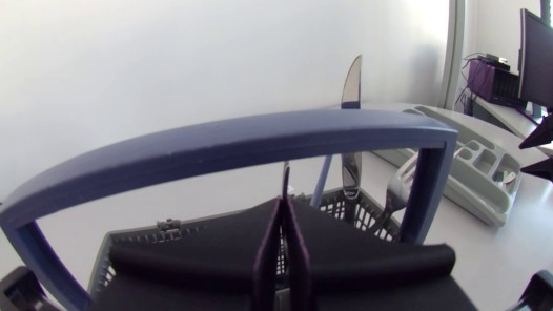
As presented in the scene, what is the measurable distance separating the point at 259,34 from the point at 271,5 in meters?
0.08

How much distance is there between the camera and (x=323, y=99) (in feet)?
2.36

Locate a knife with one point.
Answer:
[351,87]

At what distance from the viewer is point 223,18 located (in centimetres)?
47.0

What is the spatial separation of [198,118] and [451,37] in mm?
908

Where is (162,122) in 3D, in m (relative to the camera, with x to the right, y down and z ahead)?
(-0.264, -0.075, 0.503)

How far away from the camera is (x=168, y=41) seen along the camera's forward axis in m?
0.43

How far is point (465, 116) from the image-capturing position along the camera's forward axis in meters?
0.68

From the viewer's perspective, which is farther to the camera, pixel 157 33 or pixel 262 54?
pixel 262 54

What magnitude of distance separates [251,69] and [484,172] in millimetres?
596

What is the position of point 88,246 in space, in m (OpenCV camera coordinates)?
(-0.289, 0.142, 0.262)

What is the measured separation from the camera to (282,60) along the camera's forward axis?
59.3cm

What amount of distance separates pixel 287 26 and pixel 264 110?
23.5 centimetres

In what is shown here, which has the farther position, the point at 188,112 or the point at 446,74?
the point at 446,74

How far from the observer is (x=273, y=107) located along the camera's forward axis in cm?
64.2

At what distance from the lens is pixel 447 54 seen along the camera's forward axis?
2.197 ft

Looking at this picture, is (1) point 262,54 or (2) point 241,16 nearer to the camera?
(2) point 241,16

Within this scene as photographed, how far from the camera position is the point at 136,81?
1.421ft
